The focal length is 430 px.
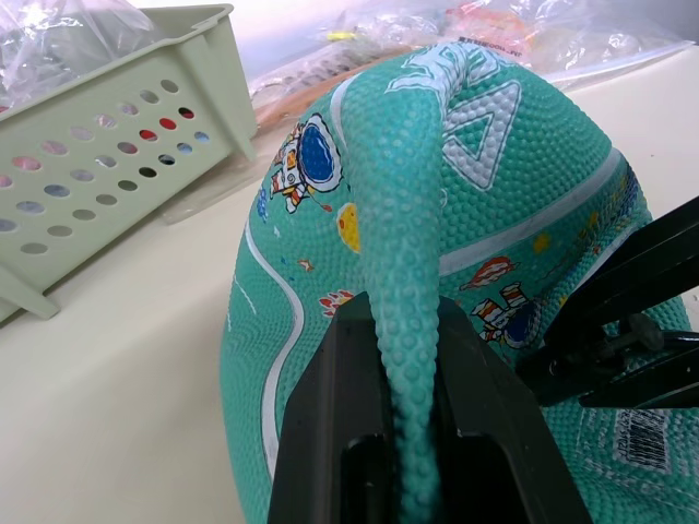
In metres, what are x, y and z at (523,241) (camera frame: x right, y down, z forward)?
(0.045, -0.006, 0.111)

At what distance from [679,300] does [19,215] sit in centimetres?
31.4

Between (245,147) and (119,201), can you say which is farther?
(245,147)

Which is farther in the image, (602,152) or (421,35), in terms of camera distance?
(421,35)

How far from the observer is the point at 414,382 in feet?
0.20

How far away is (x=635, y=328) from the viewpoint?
0.11 m

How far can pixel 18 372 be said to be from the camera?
0.803 ft

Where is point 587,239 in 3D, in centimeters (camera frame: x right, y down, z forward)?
(7.0, -0.8, 12.6)

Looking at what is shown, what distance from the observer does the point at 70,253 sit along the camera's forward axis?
0.27 m

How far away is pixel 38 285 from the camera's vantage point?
0.26 m

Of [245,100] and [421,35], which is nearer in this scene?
[245,100]

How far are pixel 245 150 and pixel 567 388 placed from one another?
0.32m

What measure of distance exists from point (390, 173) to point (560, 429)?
0.369 feet

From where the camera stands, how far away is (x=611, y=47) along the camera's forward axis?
46.3cm

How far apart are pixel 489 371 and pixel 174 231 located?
30.6 centimetres

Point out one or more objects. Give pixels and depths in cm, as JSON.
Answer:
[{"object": "teal ball", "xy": [492, 195], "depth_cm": 10.0}]

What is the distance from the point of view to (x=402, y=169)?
6.7 centimetres

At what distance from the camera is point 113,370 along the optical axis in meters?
0.24
